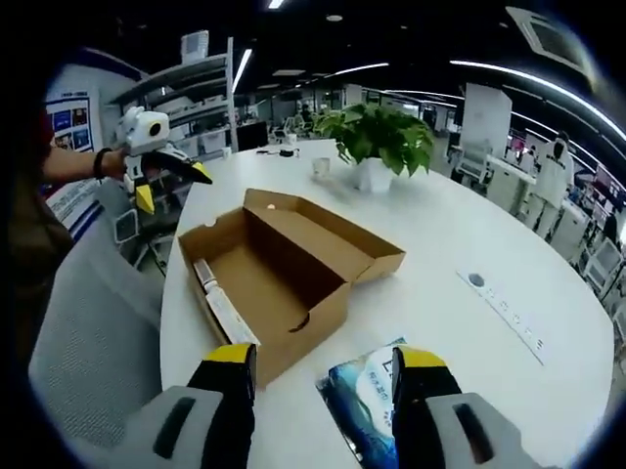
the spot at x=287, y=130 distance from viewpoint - 4.75 meters.
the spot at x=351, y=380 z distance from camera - 0.17 meters.
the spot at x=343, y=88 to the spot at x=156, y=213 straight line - 6.25 meters.
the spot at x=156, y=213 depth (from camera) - 1.55 meters.
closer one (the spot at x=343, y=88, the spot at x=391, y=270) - The spot at x=391, y=270.
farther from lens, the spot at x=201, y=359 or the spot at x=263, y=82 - The spot at x=263, y=82.
